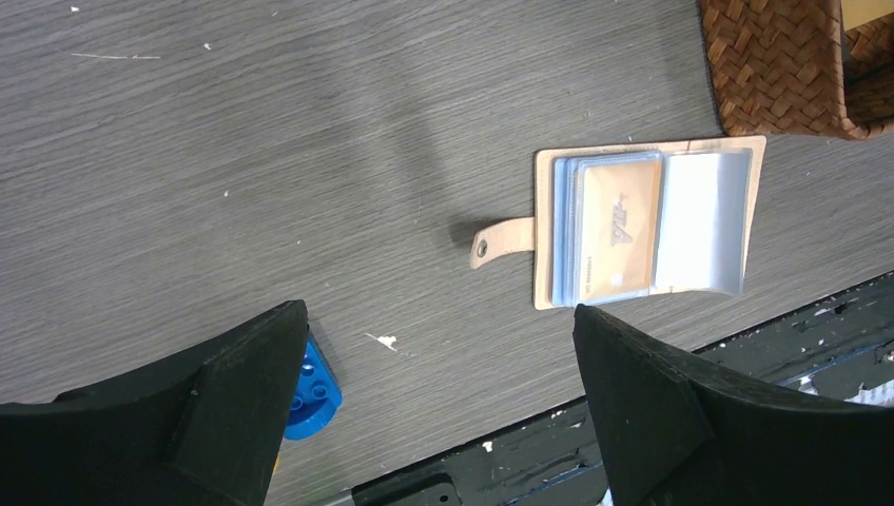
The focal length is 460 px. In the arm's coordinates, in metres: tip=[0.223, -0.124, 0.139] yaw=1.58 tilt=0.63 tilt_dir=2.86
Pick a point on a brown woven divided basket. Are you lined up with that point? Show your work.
Brown woven divided basket: pixel (793, 86)
Where the gripper would land if it went straight down: (397, 229)
Error right in the image ≈ 0.200 m
Error up in the image ≈ 0.078 m
Image right, in the arm's axes = (cos(yaw), sin(yaw)) = (cos(1.58), sin(1.58)) = (-0.009, 1.000)
Image up, in the arm's axes = (-sin(yaw), cos(yaw)) = (-1.000, -0.009)
Move = error right × image right + error up × image up = 0.200 × (-0.009, 1.000) + 0.078 × (-1.000, -0.009) = (-0.080, 0.199) m
Target = tip + move = (0.223, -0.124) + (-0.080, 0.199) = (0.143, 0.075) m
Distance to move = √((-0.080)² + 0.199²) = 0.214 m
Lined up (within 0.02 m)? 0.214 ≥ 0.02, so no
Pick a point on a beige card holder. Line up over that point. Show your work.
Beige card holder: pixel (523, 234)
Where the gripper would land if it went straight down: (397, 229)
Error right in the image ≈ 0.078 m
Error up in the image ≈ -0.007 m
Image right, in the arm's axes = (cos(yaw), sin(yaw)) = (cos(1.58), sin(1.58)) = (-0.009, 1.000)
Image up, in the arm's axes = (-sin(yaw), cos(yaw)) = (-1.000, -0.009)
Move = error right × image right + error up × image up = 0.078 × (-0.009, 1.000) + (-0.007) × (-1.000, -0.009) = (0.006, 0.078) m
Target = tip + move = (0.223, -0.124) + (0.006, 0.078) = (0.229, -0.046) m
Distance to move = √(0.006² + 0.078²) = 0.078 m
Lined up to begin with (within 0.02 m)? 0.078 ≥ 0.02, so no
